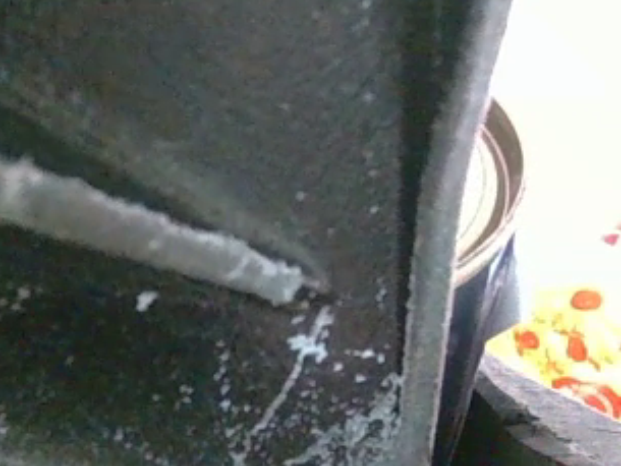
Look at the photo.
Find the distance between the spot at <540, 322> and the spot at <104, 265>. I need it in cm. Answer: Roughly 27.7 centimeters
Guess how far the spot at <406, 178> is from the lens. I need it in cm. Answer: Roughly 5.1 centimeters
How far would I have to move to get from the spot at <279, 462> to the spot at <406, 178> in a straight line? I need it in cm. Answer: Roughly 2.5 centimeters
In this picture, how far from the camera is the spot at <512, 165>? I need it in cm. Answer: Roughly 9.1 centimeters
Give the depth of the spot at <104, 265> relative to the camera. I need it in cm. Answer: Roughly 4.3 centimeters
